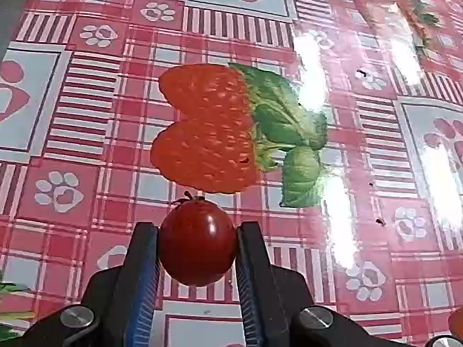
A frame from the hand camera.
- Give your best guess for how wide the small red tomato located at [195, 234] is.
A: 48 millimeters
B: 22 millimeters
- B
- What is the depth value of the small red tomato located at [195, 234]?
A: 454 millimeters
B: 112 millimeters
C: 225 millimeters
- B
